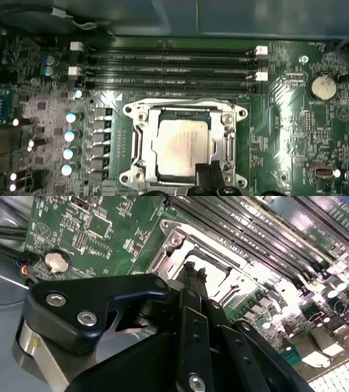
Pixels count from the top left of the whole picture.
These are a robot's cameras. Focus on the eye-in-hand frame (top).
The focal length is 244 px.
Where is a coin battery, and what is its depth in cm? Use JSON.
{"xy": [321, 87], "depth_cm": 19.6}
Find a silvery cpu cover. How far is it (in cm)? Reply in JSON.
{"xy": [182, 109], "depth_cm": 19.6}
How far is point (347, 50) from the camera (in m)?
0.20
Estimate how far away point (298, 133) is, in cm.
19.8
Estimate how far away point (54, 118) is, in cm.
20.2
